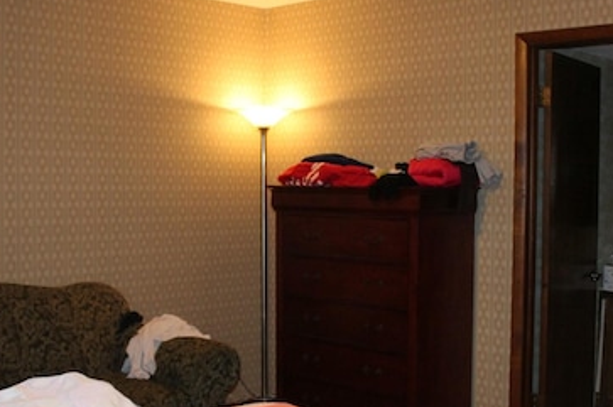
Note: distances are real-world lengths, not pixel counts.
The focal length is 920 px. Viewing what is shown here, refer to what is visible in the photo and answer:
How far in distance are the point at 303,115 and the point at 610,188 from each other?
1942 mm

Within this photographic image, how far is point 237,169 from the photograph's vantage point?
550 centimetres

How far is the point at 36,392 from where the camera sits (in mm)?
2587

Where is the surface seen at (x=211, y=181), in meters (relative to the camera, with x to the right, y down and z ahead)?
(-0.55, -0.13, 5.35)

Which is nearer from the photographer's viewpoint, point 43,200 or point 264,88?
point 43,200

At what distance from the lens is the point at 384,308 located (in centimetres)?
447

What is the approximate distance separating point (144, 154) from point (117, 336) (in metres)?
1.12

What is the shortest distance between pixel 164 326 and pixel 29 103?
1.31 meters

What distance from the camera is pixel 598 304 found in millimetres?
5444

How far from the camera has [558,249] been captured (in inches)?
184

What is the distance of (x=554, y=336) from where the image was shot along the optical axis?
15.3ft

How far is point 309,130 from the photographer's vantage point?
541 cm

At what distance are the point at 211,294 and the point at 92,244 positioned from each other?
862mm

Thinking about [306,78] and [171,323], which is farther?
[306,78]

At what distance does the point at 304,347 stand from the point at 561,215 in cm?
149

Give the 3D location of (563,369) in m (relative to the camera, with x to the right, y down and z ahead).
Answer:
(1.34, 0.87, 4.79)

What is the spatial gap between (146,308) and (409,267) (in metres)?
1.56

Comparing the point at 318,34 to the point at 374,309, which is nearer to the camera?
the point at 374,309

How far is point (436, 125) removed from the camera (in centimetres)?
480

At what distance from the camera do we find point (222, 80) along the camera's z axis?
540cm

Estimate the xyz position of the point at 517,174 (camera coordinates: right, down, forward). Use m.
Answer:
(1.03, -0.14, 4.47)
